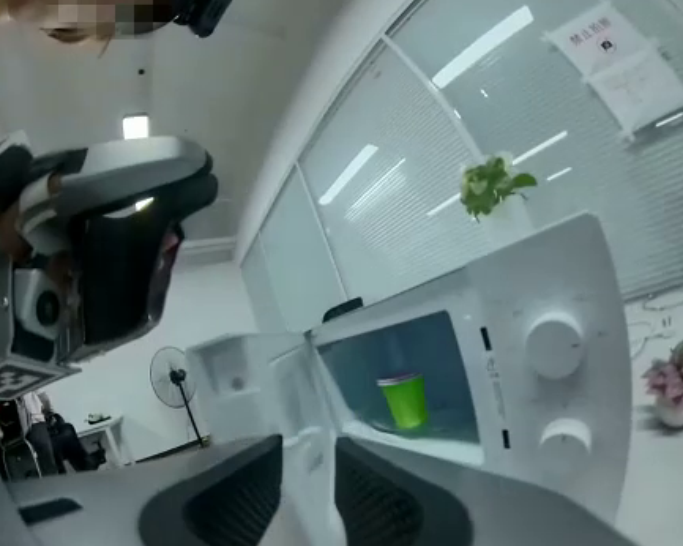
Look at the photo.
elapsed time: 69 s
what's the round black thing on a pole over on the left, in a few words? a standing fan
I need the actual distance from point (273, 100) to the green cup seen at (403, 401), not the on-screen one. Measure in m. approx. 2.63 m
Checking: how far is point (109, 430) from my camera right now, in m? approx. 1.79 m
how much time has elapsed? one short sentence 69 seconds have elapsed.
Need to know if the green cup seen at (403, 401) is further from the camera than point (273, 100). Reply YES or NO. NO
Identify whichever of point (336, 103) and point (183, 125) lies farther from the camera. point (183, 125)
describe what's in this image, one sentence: A gripper is in front of an open white microwave with a green cup inside, in a room with glass partitions, plants and a standing fan.
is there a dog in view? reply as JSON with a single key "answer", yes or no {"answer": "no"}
